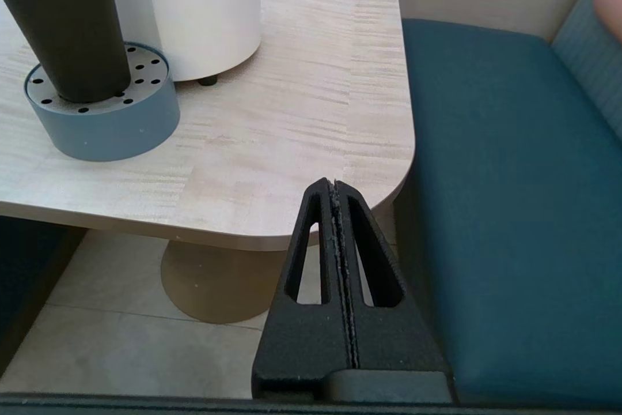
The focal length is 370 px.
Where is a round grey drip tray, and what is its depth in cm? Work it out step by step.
Position in the image: (112, 128)
Endpoints: (41, 121), (174, 89)
Span in pixels = sqrt((174 - 41)**2 + (121 - 89)**2) = 137 px
True span ~ 11.1 cm
Distance from the camera = focal length * true span / span in pixels = 370 * 11.1 / 137 = 30.0 cm
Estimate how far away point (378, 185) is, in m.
0.328
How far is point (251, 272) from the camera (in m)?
1.149
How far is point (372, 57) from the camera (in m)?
0.470
